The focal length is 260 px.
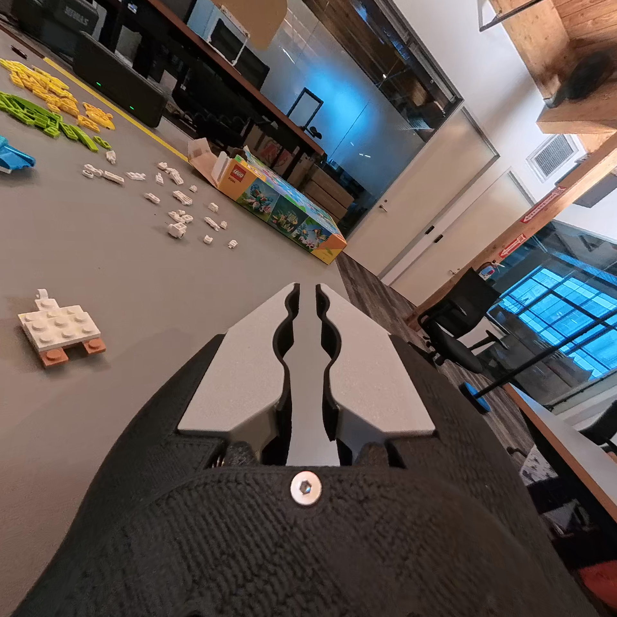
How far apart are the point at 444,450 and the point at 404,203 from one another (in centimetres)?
446.1

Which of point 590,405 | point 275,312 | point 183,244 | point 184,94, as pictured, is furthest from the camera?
point 590,405

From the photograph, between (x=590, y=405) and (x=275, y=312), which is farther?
(x=590, y=405)

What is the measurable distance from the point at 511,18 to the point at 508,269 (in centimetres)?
342.1

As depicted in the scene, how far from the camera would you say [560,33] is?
113.02 inches

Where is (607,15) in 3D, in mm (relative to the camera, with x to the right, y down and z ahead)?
(2860, -2801, 2478)

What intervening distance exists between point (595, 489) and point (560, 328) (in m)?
4.823

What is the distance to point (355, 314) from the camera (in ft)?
0.352

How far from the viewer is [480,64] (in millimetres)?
3058

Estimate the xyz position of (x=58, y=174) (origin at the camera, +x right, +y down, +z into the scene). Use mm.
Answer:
(-217, -117, 225)

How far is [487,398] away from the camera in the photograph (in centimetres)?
353.9

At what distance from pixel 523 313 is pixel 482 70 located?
3.819 metres

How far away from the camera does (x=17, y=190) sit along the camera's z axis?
0.607 feet

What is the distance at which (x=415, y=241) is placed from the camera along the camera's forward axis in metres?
4.245

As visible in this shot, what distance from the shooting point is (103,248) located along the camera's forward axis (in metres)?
0.198

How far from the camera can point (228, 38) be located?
156.9 cm

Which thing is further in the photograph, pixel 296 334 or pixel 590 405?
pixel 590 405

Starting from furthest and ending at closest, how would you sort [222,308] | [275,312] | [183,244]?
[183,244]
[222,308]
[275,312]

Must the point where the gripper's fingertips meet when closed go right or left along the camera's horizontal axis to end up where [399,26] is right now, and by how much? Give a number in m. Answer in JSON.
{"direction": "right", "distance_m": 1.018}

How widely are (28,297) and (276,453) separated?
16.6 centimetres

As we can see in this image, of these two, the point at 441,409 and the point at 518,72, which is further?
the point at 518,72

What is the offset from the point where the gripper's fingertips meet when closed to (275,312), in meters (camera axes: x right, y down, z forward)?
(-0.014, 0.015, -0.045)

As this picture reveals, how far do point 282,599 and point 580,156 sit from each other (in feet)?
18.802

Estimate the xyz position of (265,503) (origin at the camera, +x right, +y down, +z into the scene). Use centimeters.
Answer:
(-0.8, 3.6, 4.8)

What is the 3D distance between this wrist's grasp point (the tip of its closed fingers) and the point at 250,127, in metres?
2.515

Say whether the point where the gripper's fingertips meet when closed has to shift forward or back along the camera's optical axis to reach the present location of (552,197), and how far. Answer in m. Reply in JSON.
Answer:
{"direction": "forward", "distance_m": 2.587}

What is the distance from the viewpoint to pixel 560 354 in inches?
193.67
